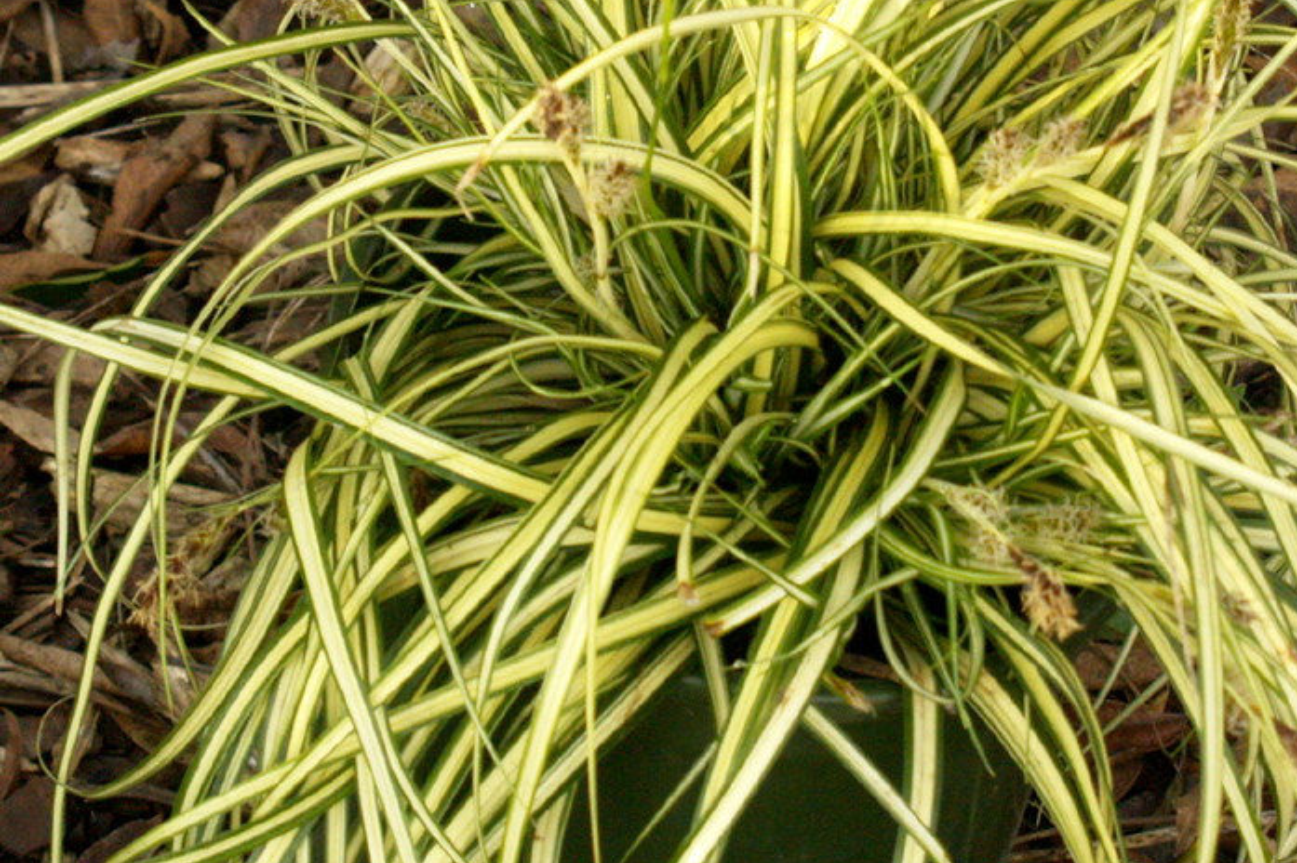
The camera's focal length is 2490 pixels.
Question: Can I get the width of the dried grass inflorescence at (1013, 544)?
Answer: ~2.1cm

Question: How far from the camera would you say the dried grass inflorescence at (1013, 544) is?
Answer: ~47.8cm

